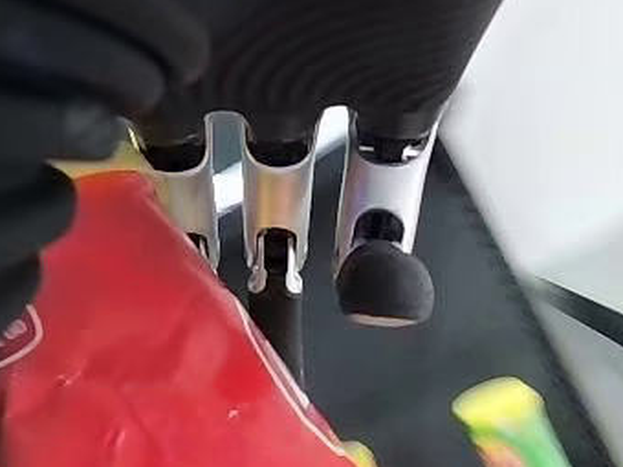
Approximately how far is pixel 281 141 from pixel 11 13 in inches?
2.74

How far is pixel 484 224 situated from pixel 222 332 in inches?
24.53

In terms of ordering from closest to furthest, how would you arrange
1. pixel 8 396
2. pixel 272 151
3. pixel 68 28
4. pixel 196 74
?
pixel 68 28 < pixel 196 74 < pixel 8 396 < pixel 272 151

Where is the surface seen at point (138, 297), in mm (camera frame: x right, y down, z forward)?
(-33, 12, 107)

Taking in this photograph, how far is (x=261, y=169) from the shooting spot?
0.128m

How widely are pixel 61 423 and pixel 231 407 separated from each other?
0.098 ft

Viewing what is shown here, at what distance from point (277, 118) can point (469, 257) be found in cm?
62.3

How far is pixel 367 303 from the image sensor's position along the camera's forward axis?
0.124 metres

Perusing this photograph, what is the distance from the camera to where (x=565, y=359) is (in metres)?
0.687

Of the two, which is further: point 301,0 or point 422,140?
point 422,140

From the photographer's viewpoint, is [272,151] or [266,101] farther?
[272,151]

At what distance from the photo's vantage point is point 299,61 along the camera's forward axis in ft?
0.258

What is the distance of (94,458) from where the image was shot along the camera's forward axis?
0.298 feet

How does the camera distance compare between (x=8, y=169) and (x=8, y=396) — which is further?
(x=8, y=396)

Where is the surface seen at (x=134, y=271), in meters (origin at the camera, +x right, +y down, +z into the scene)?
(-0.035, 0.007, 0.110)

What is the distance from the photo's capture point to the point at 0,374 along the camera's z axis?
0.310 ft

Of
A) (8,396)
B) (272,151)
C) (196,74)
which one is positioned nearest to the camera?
(196,74)

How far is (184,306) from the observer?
10.9 centimetres

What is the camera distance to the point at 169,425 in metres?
0.097

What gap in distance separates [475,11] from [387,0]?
1.2cm

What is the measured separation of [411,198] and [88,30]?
95 millimetres

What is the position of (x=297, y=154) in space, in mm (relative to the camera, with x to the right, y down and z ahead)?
(-3, -17, 127)

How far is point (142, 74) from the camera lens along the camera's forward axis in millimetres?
62
